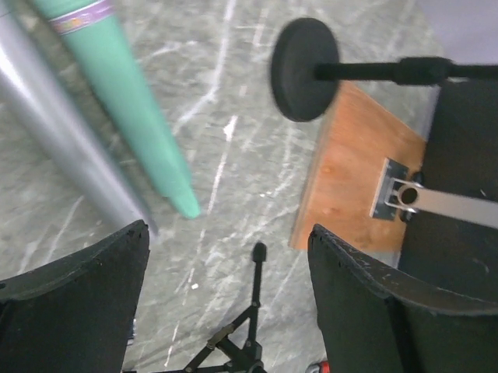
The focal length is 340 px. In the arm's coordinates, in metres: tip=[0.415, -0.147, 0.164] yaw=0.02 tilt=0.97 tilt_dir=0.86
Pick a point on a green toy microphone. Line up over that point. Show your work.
Green toy microphone: at (83, 19)
Going straight down, the gripper lands at: (113, 184)
Offset right in the picture ≈ -0.017 m
Offset up in the picture ≈ 0.101 m
Picture right, in the arm's axes = (cos(yaw), sin(yaw)) = (cos(0.02), sin(0.02)) = (1.000, 0.020)
Picture up, in the arm's axes = (-sin(yaw), cos(yaw)) = (-0.020, 1.000)
Move = offset right × picture right + offset up × picture up = -0.017 × (1.000, 0.020) + 0.101 × (-0.020, 1.000) = (-0.019, 0.101) m
Goal = tip + move = (0.415, -0.147) + (-0.019, 0.101) = (0.396, -0.046) m
Length of the move = √((-0.019)² + 0.101²) = 0.103 m
Already lined up (within 0.02 m)? 0.103 ≥ 0.02, so no
